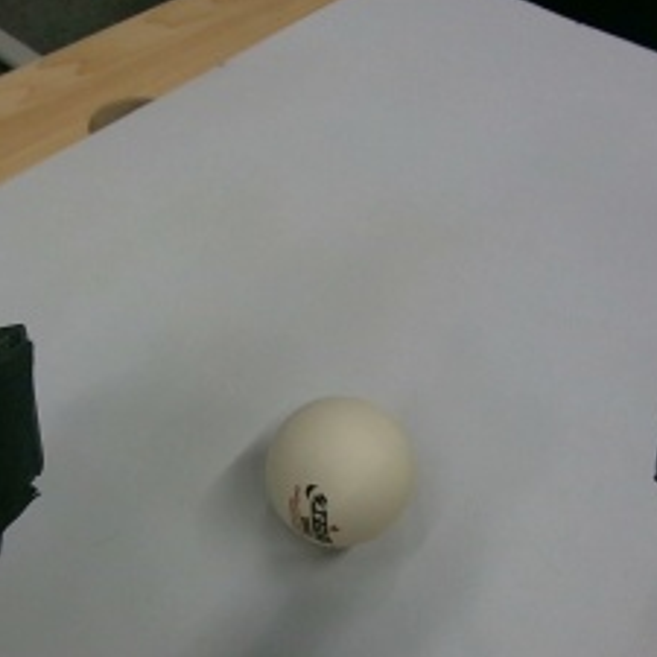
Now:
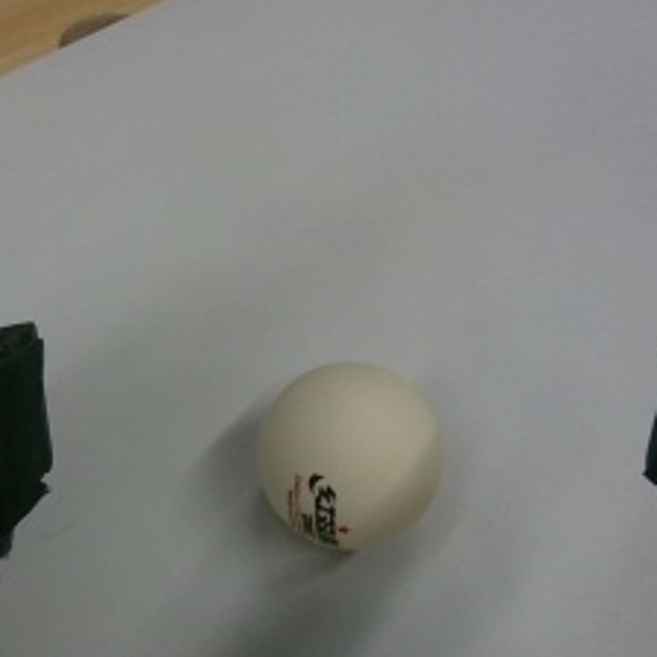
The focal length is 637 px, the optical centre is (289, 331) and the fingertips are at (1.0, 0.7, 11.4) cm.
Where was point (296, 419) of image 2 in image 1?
[294, 441]
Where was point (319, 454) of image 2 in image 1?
[313, 468]
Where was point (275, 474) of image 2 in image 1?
[280, 488]
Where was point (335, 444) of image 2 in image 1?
[326, 460]
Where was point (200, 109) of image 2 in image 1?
[213, 182]
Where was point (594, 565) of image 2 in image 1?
[556, 561]
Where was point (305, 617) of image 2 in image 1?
[300, 606]
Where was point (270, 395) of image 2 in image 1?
[274, 425]
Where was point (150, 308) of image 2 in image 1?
[170, 353]
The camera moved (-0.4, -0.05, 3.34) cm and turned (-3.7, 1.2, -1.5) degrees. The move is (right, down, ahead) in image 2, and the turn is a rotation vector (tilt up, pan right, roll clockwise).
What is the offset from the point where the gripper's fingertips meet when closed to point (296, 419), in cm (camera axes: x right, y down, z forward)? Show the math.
In image 1: (294, 441)
Lens distortion: small
With the camera's turn undone = (294, 441) rotated by (3.7, -1.2, 1.5) degrees = (278, 399)
Parallax in y = 399 - 419 = -20 px
Pixels from centre = 399 - 331 = 68 px
Depth = (focal length × move down - pixels from centre × move ahead) / parallax = (637 × (-0.05) - 68 × 3.34) / (-20) = (-31.85 - 227.12) / (-20) = -258.97 / (-20) = 12.9 cm
Right of the camera = (x - centre x) × depth / focal length = (296 - 289) × 12.9 / 637 = 0.1 cm
Down from the camera = (y - centre y) × depth / focal length = (419 - 331) × 12.9 / 637 = 1.8 cm
From the fingertips = (right, down, depth) - fingertips = (0.1, 1.8, 12.9) - (1.0, 0.7, 11.4) = (-0.9, 1.1, 1.5) cm
Would the fingertips close on that exact spot? maybe
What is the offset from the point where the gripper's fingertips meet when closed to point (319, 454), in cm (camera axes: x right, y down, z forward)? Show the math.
In image 1: (313, 468)
Lens distortion: small
With the camera's turn undone = (313, 468) rotated by (3.7, -1.2, 1.5) degrees = (296, 426)
Parallax in y = 426 - 454 = -28 px
Pixels from centre = 426 - 331 = 95 px
Depth = (focal length × move down - pixels from centre × move ahead) / parallax = (637 × (-0.05) - 95 × 3.34) / (-28) = (-31.85 - 317.3) / (-28) = -349.15 / (-28) = 12.5 cm
Right of the camera = (x - centre x) × depth / focal length = (319 - 289) × 12.5 / 637 = 0.6 cm
Down from the camera = (y - centre y) × depth / focal length = (454 - 331) × 12.5 / 637 = 2.4 cm
From the fingertips = (right, down, depth) - fingertips = (0.6, 2.4, 12.5) - (1.0, 0.7, 11.4) = (-0.4, 1.7, 1.1) cm
Would the fingertips close on that exact spot? no
